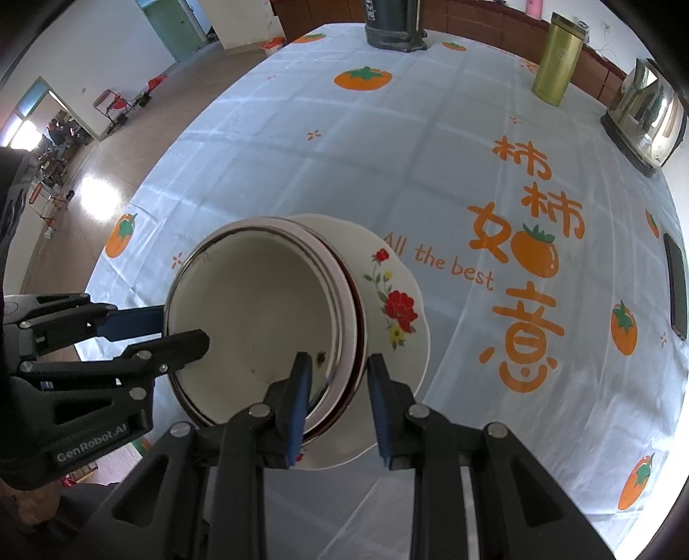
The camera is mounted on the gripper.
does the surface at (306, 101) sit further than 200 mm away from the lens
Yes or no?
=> Yes.
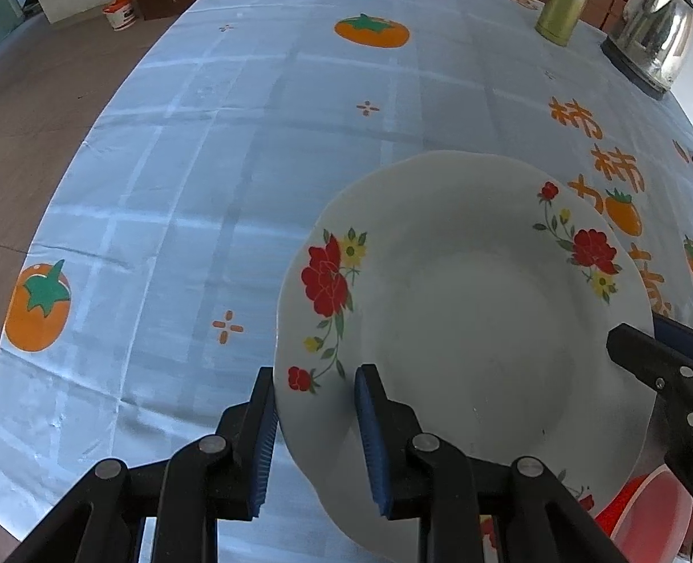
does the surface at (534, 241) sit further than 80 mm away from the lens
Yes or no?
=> Yes.
